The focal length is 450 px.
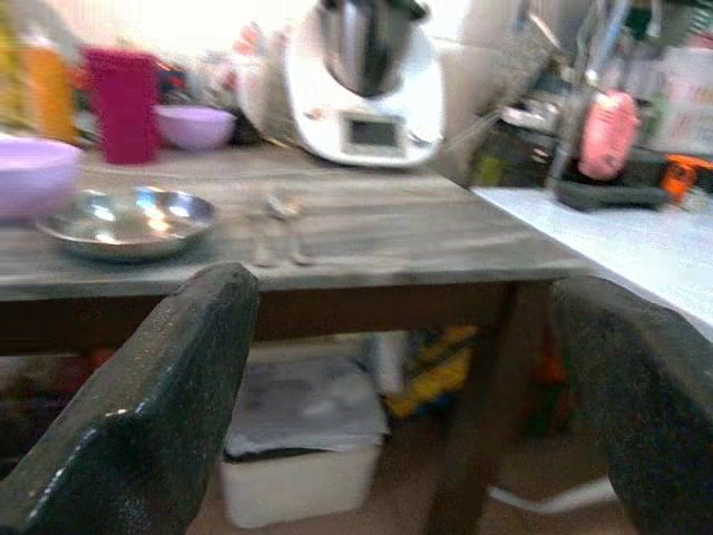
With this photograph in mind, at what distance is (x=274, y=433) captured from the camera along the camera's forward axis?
83.5 centimetres

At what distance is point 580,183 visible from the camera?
0.840 m

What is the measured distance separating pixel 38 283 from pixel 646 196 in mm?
882

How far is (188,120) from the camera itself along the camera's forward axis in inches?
30.73

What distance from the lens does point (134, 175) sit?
0.657 metres

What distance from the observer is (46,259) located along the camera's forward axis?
40.2 cm

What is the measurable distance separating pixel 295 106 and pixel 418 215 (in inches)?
13.49

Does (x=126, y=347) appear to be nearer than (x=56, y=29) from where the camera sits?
Yes

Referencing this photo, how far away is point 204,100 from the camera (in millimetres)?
922

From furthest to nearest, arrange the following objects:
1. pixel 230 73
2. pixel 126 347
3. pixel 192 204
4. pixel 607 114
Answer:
pixel 230 73, pixel 607 114, pixel 192 204, pixel 126 347

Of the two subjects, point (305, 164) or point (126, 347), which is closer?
point (126, 347)

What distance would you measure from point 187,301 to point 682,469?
0.078 m

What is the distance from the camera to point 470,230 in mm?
581

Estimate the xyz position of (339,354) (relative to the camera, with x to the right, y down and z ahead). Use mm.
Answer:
(-39, 216, 1038)

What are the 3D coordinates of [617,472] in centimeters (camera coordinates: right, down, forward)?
(4.4, 3.6, 7.6)

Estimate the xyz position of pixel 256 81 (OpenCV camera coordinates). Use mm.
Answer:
(-204, -366, 923)

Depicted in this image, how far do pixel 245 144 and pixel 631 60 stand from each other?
755 millimetres

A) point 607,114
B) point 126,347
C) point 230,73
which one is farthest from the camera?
point 230,73

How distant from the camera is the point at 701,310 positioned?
1.438ft

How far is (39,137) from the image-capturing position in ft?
2.665

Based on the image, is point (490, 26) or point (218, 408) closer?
point (218, 408)

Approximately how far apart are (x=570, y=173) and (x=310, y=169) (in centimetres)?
49.1

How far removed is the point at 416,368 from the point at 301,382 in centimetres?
25.4
